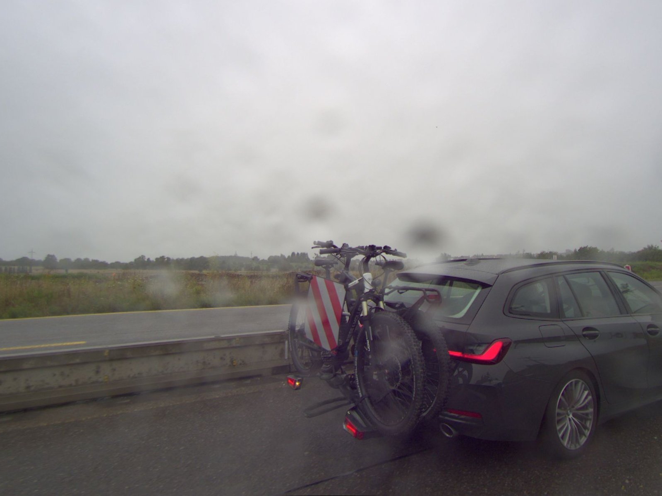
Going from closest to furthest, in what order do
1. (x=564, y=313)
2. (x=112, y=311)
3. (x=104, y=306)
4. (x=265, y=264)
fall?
(x=265, y=264) → (x=564, y=313) → (x=112, y=311) → (x=104, y=306)

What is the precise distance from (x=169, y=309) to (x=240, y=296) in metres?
8.86

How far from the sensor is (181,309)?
10.5 meters

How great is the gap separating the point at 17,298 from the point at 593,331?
1326 cm

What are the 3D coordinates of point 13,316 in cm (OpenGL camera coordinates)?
(-705, -147, -910)

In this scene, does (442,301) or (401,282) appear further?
(442,301)

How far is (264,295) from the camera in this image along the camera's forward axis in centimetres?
236

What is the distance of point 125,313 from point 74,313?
3.51 feet

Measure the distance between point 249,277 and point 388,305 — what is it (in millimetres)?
906

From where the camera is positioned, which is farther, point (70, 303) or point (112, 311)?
point (70, 303)

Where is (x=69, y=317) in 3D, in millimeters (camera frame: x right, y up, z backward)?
(-5706, -1467, -8924)

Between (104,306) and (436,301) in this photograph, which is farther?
(104,306)

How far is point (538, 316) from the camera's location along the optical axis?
3.41 m

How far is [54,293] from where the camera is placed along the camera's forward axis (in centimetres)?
1211

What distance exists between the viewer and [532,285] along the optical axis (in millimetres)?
3493

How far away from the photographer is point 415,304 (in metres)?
2.64

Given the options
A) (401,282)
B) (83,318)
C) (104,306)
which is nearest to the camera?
(401,282)

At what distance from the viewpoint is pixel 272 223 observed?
241cm

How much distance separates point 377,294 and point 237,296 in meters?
0.95

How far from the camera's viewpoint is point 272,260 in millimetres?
2421

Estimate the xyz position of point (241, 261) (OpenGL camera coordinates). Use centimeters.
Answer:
(-52, -8, -236)

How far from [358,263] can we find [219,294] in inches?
47.6

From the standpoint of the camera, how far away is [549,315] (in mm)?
3529
